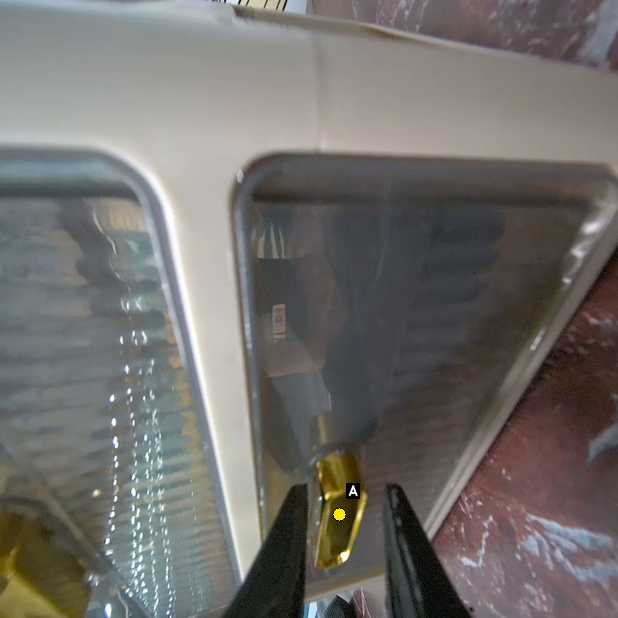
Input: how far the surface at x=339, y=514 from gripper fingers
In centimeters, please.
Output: 0.3
